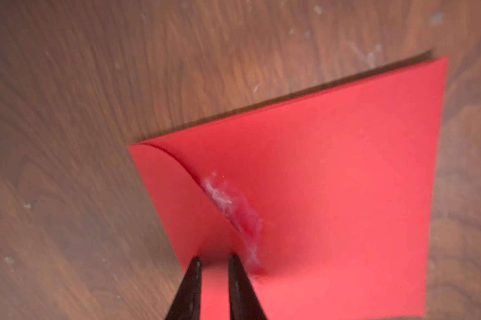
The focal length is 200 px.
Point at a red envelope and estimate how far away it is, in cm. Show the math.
Pixel: (333, 198)
Edge pixels: (171, 242), (433, 186)
Apparent size = sqrt((433 - 171)^2 + (242 - 186)^2) = 268 px
True size ≈ 10.7 cm
Depth = focal length * true size / apparent size = 200 * 10.7 / 268 = 8.0 cm
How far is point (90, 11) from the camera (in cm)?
6.8
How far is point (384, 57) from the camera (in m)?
0.06
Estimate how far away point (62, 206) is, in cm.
9.8
